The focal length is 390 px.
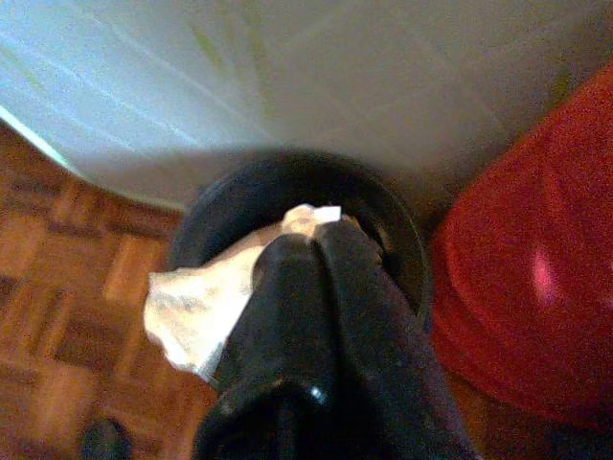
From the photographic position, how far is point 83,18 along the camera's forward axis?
0.314 metres

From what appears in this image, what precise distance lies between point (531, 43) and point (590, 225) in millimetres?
125

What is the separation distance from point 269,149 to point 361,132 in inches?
4.98

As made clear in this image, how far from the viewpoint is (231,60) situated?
32.6 centimetres

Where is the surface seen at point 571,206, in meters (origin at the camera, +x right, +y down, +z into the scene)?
(0.152, -0.011, 0.221)

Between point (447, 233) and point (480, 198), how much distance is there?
0.230ft

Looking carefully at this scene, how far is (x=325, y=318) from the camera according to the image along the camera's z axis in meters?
0.061

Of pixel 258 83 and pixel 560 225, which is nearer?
pixel 560 225

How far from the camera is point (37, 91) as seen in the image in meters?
0.442

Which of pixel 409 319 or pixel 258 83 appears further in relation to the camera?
pixel 258 83

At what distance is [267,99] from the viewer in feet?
1.203

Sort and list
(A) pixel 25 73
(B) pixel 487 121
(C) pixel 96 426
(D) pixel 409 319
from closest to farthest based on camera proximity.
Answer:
(D) pixel 409 319 → (B) pixel 487 121 → (A) pixel 25 73 → (C) pixel 96 426

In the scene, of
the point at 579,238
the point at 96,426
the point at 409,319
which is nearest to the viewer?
the point at 409,319

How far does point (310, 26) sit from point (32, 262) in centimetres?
73.3

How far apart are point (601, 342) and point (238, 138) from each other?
15.34 inches

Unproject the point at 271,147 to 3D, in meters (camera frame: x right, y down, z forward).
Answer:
(-0.041, -0.093, 0.459)

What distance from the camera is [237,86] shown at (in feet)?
1.177

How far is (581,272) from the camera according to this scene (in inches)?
9.43

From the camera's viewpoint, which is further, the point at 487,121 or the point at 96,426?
the point at 96,426

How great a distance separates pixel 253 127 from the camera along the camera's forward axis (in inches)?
16.67

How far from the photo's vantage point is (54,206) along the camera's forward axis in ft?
2.560

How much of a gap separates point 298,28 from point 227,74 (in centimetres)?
9.2

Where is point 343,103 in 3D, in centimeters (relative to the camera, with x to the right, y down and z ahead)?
(3.4, -11.1, 35.0)
